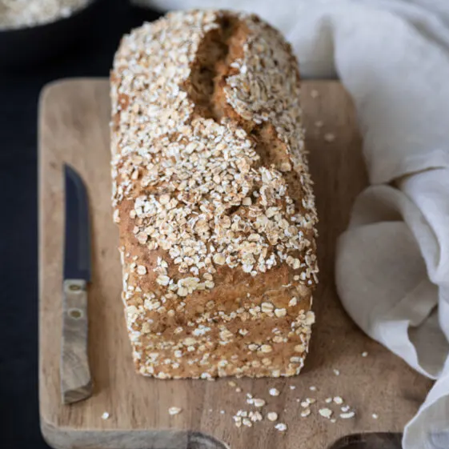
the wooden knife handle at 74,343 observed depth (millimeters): 957
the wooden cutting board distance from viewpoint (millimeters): 935
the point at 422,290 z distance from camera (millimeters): 996
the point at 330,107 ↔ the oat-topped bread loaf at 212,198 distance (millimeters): 254
